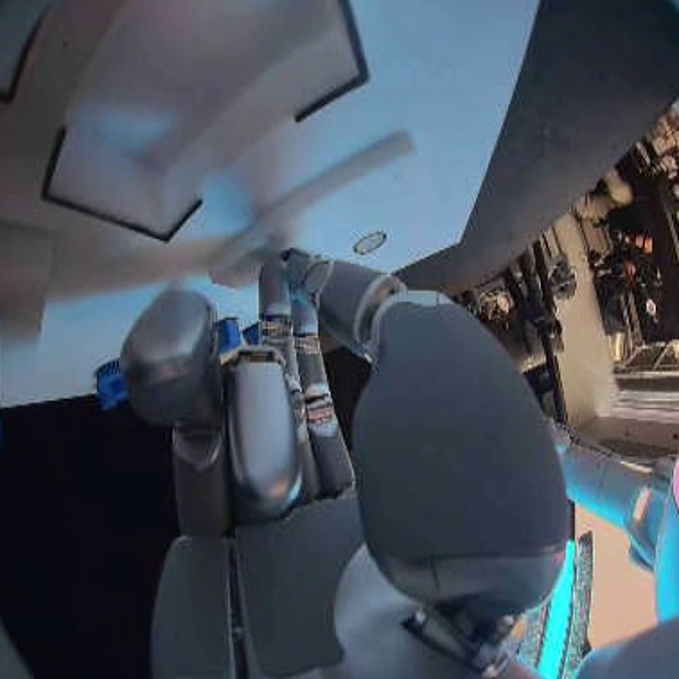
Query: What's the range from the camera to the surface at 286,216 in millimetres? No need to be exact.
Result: Its depth is about 103 millimeters.
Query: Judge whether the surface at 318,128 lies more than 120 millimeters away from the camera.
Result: No.
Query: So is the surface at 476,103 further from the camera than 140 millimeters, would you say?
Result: No.
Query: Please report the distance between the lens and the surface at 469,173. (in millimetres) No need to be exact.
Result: Around 117 millimeters.
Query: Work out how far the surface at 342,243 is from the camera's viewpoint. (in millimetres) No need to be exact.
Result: I'd estimate 143 millimeters.
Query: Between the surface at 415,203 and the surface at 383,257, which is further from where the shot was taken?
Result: The surface at 383,257 sits farther back.
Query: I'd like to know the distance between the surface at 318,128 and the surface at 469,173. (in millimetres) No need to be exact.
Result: I'd say 98 millimeters.
